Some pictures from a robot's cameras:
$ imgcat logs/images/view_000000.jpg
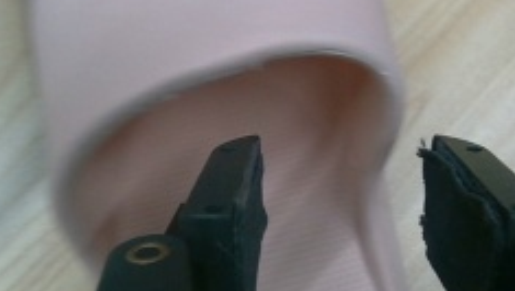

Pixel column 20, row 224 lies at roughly 16.5 cm from the camera.
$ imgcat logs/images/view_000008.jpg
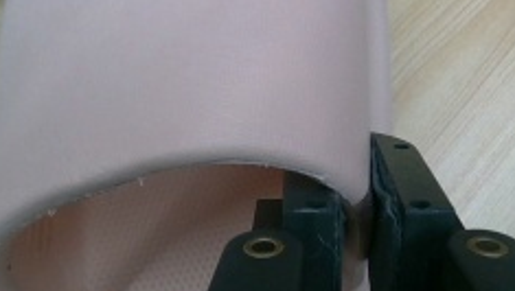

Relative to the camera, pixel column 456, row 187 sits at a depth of 19.1 cm.
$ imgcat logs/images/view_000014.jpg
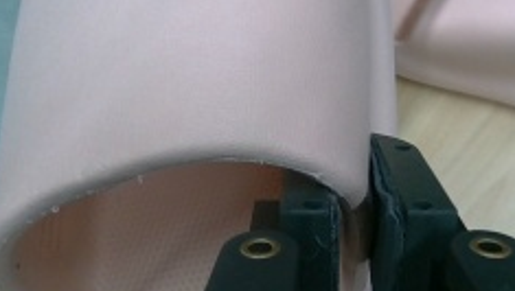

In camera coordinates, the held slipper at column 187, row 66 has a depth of 10.2 cm.
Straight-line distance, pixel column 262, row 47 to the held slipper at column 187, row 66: 1.6 cm.
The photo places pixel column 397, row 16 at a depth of 35.7 cm.
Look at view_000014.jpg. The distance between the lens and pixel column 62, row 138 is 10.5 cm.
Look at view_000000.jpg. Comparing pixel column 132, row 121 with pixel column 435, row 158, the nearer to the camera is pixel column 435, row 158.
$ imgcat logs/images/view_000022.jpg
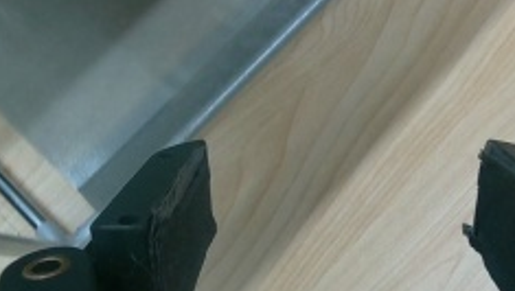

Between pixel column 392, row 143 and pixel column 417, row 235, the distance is 5.6 cm.
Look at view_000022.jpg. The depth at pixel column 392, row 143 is 27.6 cm.
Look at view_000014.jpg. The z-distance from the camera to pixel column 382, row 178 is 10.0 cm.
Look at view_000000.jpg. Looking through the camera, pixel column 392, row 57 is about 16.5 cm away.
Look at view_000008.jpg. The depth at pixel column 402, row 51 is 20.2 cm.
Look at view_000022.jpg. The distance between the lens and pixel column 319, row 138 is 28.2 cm.
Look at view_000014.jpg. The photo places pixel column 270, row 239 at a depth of 8.1 cm.
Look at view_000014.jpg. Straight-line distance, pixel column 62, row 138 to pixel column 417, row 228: 7.4 cm.
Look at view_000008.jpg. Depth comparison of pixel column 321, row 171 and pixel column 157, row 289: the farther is pixel column 157, row 289.
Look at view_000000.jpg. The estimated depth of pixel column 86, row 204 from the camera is 16.3 cm.
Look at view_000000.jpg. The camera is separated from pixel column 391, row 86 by 16.2 cm.
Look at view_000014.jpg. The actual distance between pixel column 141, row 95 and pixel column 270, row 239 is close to 4.2 cm.
